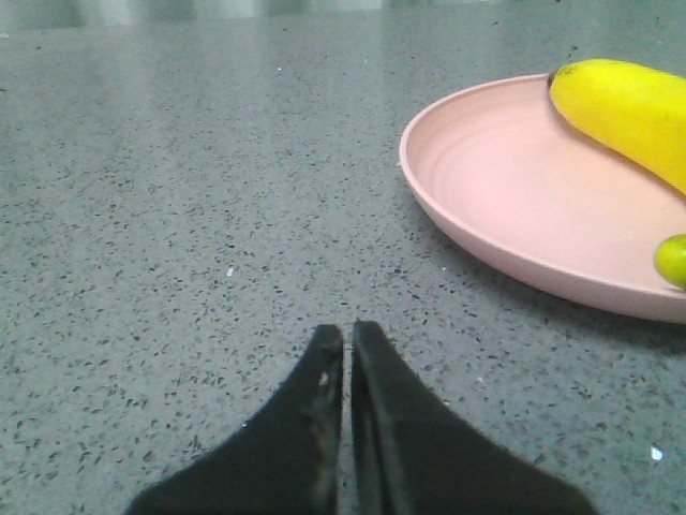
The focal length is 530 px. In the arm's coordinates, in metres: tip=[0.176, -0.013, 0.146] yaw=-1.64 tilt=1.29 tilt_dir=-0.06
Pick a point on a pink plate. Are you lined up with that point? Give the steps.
Pink plate: at (504, 182)
Spot straight below the gripper: (340, 488)
Error right in the image ≈ 0.083 m
Error up in the image ≈ 0.154 m
Image right, in the arm's axes = (cos(yaw), sin(yaw)) = (cos(-1.64), sin(-1.64)) = (-0.069, -0.998)
Image up, in the arm's axes = (-sin(yaw), cos(yaw)) = (0.998, -0.069)
Move = error right * image right + error up * image up = 0.083 * (-0.069, -0.998) + 0.154 * (0.998, -0.069) = (0.148, -0.093) m
Target = tip + move = (0.176, -0.013) + (0.148, -0.093) = (0.324, -0.106) m
Distance to move = sqrt(0.148^2 + (-0.093)^2) = 0.175 m
Lined up (within 0.02 m)? 0.175 >= 0.02, so no
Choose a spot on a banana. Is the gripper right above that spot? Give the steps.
Banana: at (632, 107)
Spot straight below the gripper: (340, 488)
Error right in the image ≈ 0.138 m
Error up in the image ≈ 0.163 m
Image right, in the arm's axes = (cos(yaw), sin(yaw)) = (cos(-1.64), sin(-1.64)) = (-0.069, -0.998)
Image up, in the arm's axes = (-sin(yaw), cos(yaw)) = (0.998, -0.069)
Move = error right * image right + error up * image up = 0.138 * (-0.069, -0.998) + 0.163 * (0.998, -0.069) = (0.153, -0.149) m
Target = tip + move = (0.176, -0.013) + (0.153, -0.149) = (0.329, -0.162) m
Distance to move = sqrt(0.153^2 + (-0.149)^2) = 0.214 m
Lined up (within 0.02 m)? 0.214 >= 0.02, so no
